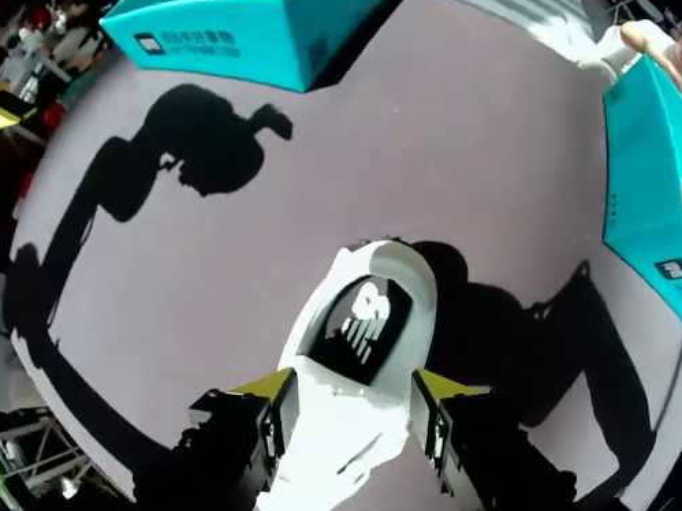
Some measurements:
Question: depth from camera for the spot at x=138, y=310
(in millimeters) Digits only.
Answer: 274

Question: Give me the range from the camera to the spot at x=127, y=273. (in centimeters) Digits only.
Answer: 28.2

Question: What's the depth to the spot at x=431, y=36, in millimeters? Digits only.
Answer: 307

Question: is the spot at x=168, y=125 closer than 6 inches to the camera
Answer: No

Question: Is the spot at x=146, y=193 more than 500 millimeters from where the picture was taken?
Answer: No

